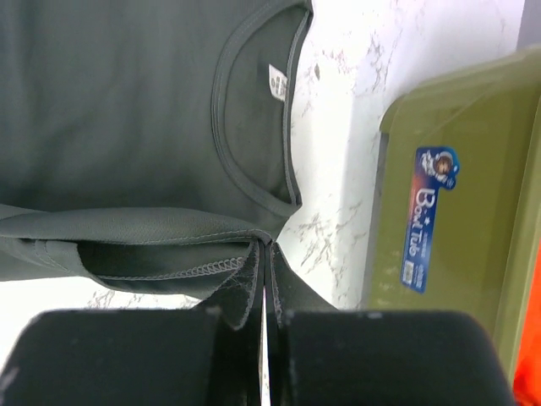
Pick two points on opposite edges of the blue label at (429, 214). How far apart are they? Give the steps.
Actual span ≈ 11.7 cm
Opposite edges: (419, 292), (439, 147)
Span in pixels = √((439 − 419)² + (292 − 147)²) = 146 px
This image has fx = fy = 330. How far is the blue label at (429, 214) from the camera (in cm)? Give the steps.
Distance = focal length × actual span ÷ span in pixels = 330 × 11.7 ÷ 146 = 26.4 cm
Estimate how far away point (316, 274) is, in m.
0.34
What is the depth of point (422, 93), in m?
0.29
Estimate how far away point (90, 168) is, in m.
0.24
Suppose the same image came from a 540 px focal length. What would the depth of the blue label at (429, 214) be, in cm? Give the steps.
Distance = focal length × actual span ÷ span in pixels = 540 × 11.7 ÷ 146 = 43.3 cm
